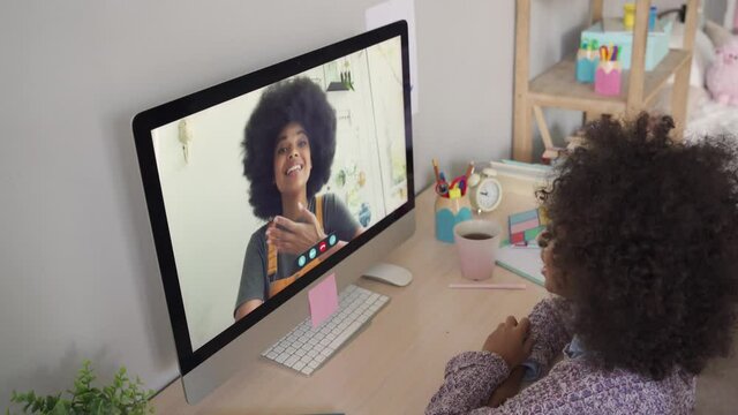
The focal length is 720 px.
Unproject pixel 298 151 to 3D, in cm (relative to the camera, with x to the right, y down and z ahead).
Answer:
(-10, -8, 104)

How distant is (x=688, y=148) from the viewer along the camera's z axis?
82 cm

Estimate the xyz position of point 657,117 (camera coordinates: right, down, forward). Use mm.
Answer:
(357, -112, 887)

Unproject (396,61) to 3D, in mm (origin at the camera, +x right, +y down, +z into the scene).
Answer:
(46, -245, 1207)

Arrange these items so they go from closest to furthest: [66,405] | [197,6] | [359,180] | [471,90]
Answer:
[66,405]
[197,6]
[359,180]
[471,90]

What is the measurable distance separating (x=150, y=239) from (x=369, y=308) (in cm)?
40

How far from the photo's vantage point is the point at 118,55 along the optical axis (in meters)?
0.91

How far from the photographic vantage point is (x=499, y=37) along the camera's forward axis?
5.93ft

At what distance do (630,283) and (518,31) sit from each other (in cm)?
119

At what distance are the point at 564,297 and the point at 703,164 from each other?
8.8 inches

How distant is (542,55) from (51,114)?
148 centimetres

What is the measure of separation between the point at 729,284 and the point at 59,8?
83cm

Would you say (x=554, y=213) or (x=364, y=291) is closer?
(x=554, y=213)

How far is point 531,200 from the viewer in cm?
162

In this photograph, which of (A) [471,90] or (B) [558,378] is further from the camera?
(A) [471,90]

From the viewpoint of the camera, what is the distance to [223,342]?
986 millimetres

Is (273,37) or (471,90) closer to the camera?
(273,37)

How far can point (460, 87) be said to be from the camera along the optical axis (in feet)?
5.67

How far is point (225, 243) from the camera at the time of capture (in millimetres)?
954

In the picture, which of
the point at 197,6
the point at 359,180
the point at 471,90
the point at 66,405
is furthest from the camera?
the point at 471,90

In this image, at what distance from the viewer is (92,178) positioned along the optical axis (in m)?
0.93

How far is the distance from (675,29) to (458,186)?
1340mm

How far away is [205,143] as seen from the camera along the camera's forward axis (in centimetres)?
89
